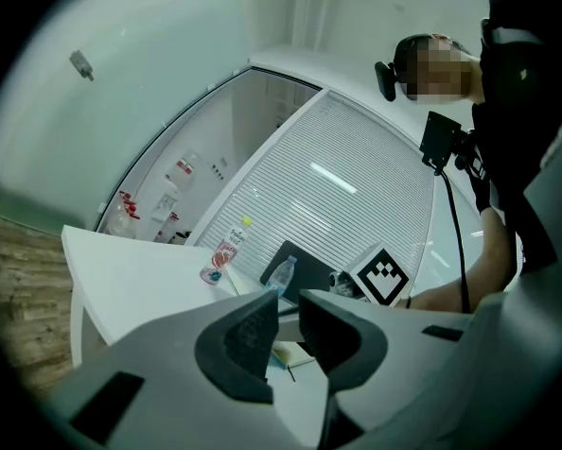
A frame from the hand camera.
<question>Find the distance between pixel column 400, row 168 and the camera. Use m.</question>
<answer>0.852 m</answer>
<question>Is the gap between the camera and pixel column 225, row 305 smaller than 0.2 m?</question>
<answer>Yes</answer>
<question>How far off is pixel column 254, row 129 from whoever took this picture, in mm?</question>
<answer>2417 mm</answer>
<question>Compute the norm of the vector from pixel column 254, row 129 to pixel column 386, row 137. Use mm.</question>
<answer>2325 mm</answer>
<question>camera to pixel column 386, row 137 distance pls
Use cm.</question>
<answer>91.8 cm</answer>
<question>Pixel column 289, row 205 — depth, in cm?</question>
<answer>76.7 cm</answer>
